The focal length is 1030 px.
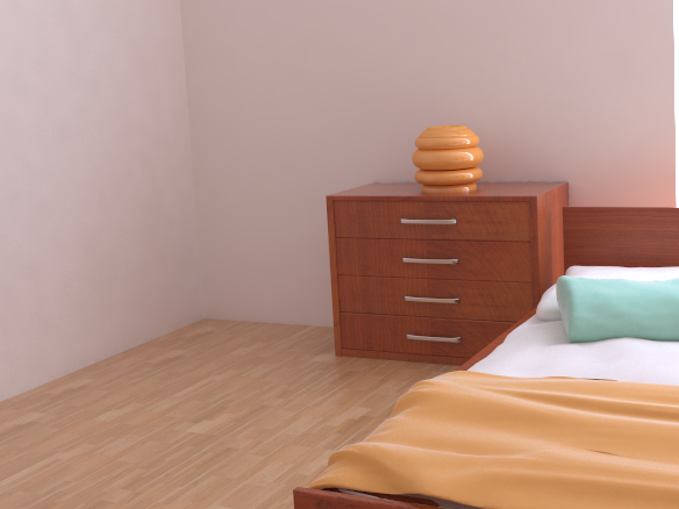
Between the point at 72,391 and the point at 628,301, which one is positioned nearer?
the point at 628,301

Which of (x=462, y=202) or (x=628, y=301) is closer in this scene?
(x=628, y=301)

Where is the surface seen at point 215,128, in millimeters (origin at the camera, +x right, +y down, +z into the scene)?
(-546, -556, 4527)

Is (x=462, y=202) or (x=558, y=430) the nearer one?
(x=558, y=430)

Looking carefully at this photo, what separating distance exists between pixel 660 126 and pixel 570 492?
218 centimetres

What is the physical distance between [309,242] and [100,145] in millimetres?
966

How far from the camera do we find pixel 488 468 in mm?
1909

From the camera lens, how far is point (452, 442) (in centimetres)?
207

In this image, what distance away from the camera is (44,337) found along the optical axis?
3821mm

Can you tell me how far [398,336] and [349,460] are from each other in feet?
5.97

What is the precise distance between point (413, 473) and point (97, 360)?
2.43m

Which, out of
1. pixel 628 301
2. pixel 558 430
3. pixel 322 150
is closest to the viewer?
pixel 558 430

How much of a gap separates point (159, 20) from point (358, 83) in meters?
0.92

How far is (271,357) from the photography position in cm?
401

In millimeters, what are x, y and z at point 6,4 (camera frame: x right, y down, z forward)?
(-1169, -879, 3591)

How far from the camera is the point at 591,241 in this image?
360 centimetres

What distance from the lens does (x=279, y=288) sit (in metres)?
4.52

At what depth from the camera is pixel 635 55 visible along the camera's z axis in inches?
144

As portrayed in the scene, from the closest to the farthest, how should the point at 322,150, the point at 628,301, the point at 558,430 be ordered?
1. the point at 558,430
2. the point at 628,301
3. the point at 322,150

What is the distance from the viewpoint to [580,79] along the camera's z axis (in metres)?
3.77

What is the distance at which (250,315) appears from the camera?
462cm

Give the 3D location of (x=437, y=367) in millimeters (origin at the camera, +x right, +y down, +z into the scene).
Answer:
(355, 408, 3738)

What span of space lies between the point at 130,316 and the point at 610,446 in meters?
2.65
